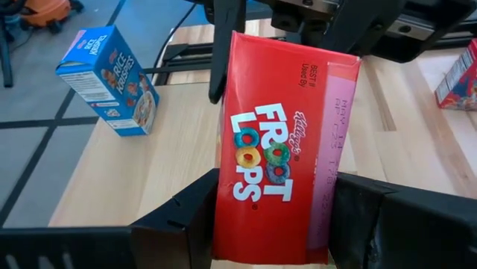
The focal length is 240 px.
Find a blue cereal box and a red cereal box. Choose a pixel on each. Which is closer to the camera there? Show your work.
Blue cereal box: pixel (100, 69), depth ≈ 24.2 cm
Red cereal box: pixel (292, 81), depth ≈ 7.7 cm
Comparison: 7.7 < 24.2
Closer: red cereal box
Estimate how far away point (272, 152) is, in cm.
7.7
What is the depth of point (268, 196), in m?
0.08
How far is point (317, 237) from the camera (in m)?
0.08
